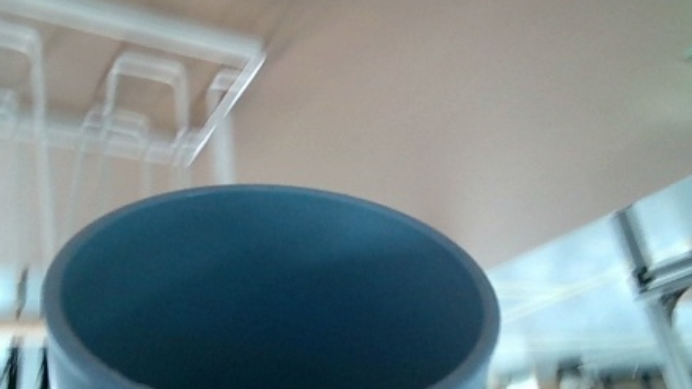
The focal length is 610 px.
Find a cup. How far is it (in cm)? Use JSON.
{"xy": [271, 350], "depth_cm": 14.1}
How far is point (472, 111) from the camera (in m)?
0.491
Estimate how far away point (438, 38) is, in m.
0.401
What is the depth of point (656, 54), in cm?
44.6
